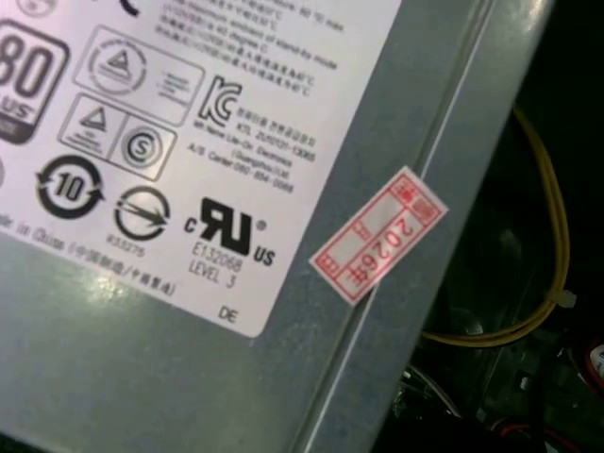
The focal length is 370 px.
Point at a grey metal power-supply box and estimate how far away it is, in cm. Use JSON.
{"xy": [142, 378], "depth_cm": 3.9}
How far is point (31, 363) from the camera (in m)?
0.04
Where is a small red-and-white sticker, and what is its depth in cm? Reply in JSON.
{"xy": [377, 233], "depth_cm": 4.1}
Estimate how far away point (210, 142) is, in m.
0.04
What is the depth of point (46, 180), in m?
0.04
